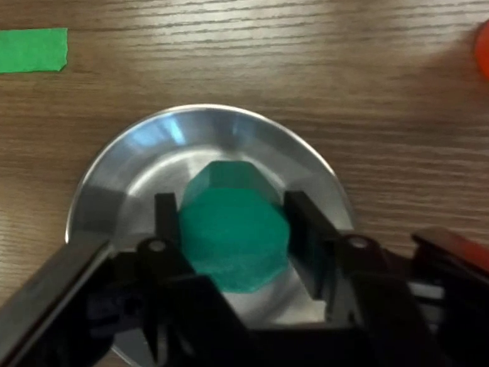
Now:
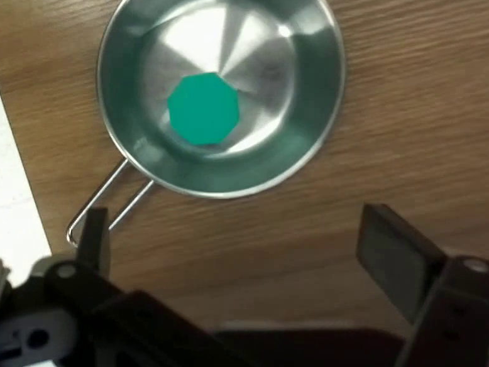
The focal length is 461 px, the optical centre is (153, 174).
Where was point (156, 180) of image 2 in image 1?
hidden
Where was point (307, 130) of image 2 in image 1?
hidden
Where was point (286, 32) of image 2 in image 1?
hidden
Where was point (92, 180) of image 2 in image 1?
hidden
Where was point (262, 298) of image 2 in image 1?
out of view
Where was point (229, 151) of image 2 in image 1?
hidden
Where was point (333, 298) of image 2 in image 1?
out of view
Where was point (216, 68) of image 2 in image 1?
hidden
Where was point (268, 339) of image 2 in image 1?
on the gripper
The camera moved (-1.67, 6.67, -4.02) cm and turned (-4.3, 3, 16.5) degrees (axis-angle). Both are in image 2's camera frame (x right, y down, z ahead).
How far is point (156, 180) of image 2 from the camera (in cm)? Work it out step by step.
Match in image 1: hidden, so can't triangulate
Estimated depth ≈ 28.3 cm
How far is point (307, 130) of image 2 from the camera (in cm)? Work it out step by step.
Match in image 1: hidden, so can't triangulate
Estimated depth ≈ 27.3 cm
